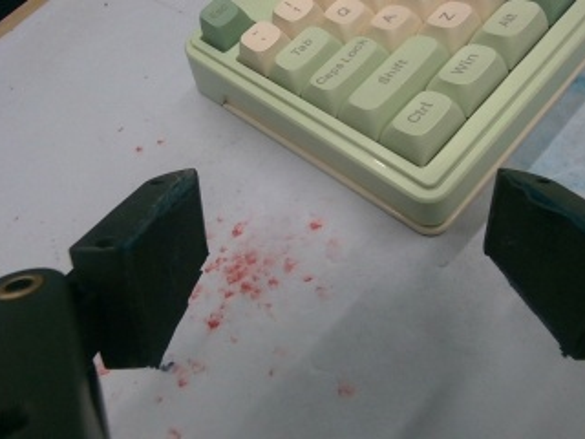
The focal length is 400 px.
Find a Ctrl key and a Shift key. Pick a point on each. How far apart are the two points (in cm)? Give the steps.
Ctrl key: pixel (428, 121), depth ≈ 12.0 cm
Shift key: pixel (397, 81), depth ≈ 13.0 cm
Gap across the image ≈ 1.7 cm
Depth gap = 13.0 - 12.0 = 1.0 cm
Total distance = √(gap across the image² + depth gap²) = √(1.7² + 1.0²) = 2.0 cm
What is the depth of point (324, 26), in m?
0.156
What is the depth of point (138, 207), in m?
0.084
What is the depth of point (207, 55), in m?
0.172
